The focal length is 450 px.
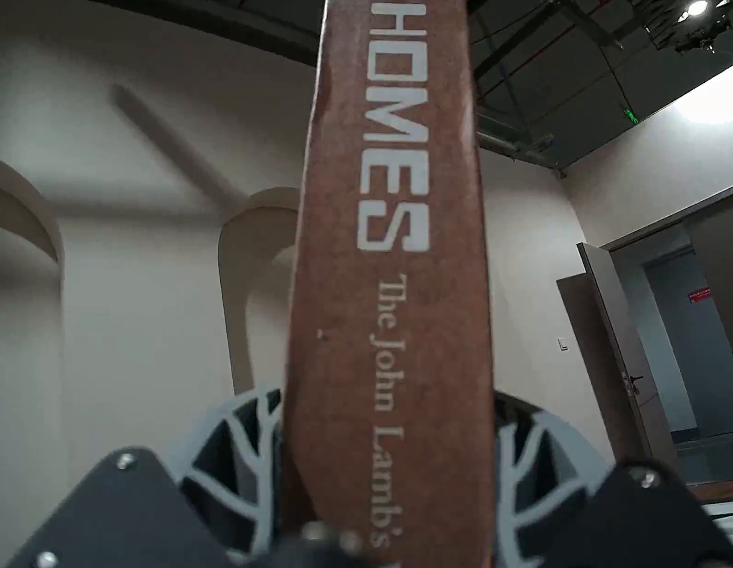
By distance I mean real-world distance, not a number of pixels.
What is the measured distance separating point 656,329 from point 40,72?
19.782 feet

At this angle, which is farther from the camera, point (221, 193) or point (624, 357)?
point (624, 357)

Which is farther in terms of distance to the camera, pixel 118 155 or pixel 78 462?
pixel 118 155

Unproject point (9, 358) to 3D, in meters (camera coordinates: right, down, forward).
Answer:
(-1.101, 0.236, 1.285)

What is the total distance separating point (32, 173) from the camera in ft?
4.376

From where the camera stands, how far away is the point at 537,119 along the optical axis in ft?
16.154

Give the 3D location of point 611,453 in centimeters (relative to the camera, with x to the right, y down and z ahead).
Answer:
(169.5, 119.8, 297.6)

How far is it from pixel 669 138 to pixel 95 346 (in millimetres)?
4102

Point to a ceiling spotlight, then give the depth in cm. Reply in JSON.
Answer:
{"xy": [696, 9], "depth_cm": 121.8}

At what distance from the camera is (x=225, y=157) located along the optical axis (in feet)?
5.890

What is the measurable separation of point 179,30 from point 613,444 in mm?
3631

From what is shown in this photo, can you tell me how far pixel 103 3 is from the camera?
1.686 m

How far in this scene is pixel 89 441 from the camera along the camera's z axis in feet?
3.917

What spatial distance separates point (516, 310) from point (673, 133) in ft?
6.843

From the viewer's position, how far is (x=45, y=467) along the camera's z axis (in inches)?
48.96

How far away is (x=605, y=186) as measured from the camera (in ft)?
12.422

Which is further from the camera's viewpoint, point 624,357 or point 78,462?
point 624,357

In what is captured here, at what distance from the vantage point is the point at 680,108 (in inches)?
127.92
